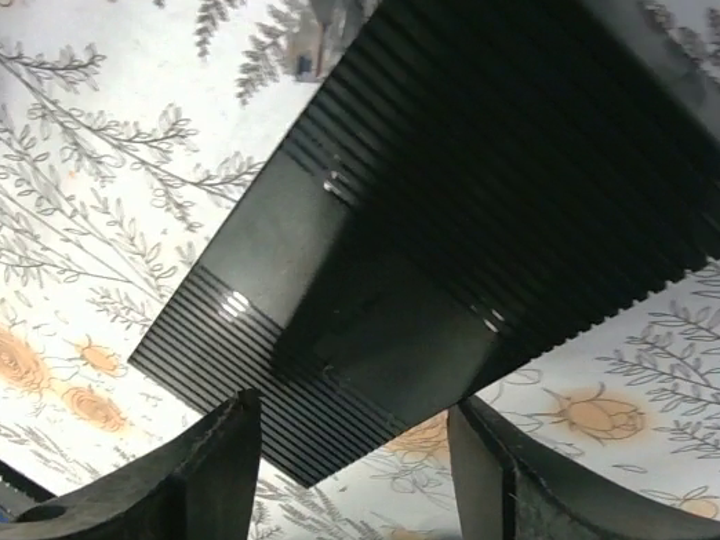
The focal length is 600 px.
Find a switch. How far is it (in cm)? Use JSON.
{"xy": [484, 196], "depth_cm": 9.9}
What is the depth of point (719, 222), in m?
0.090
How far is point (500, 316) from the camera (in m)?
0.113
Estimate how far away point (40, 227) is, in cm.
18.5
